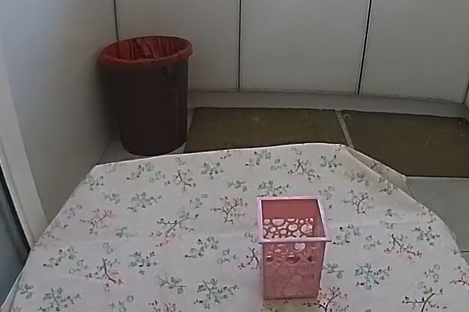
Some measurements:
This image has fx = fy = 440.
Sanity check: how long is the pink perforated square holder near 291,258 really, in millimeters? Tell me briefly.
Taking its longest dimension, the pink perforated square holder near 291,258 measures about 123 millimetres.

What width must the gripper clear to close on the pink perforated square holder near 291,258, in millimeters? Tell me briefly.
The width of the pink perforated square holder near 291,258 is 72 millimetres.

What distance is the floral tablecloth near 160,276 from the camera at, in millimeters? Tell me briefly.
Looking through the camera, the floral tablecloth near 160,276 is about 540 millimetres away.

